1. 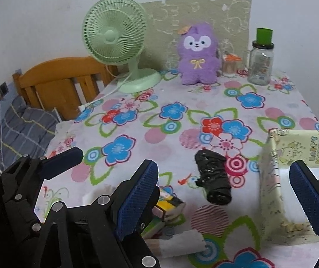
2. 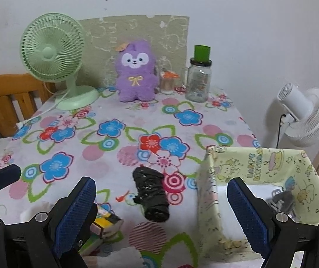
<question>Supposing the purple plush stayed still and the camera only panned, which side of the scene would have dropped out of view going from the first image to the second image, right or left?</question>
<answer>left</answer>
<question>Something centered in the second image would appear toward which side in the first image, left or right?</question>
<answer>right</answer>
